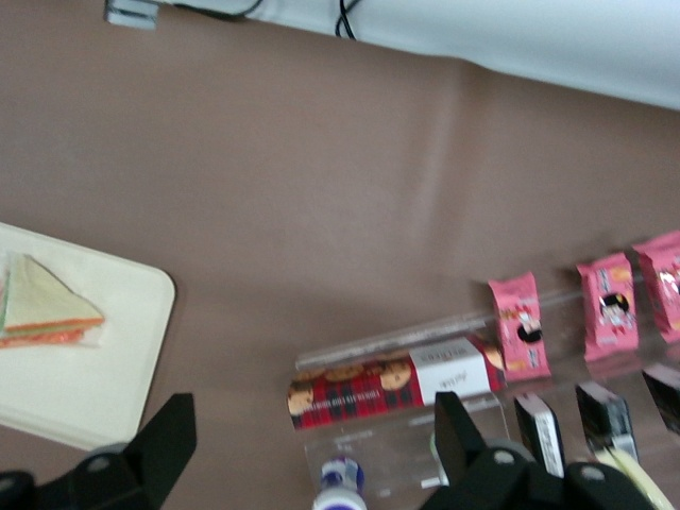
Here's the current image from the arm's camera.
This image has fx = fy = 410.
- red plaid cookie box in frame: Yes
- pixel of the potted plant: Not in this picture
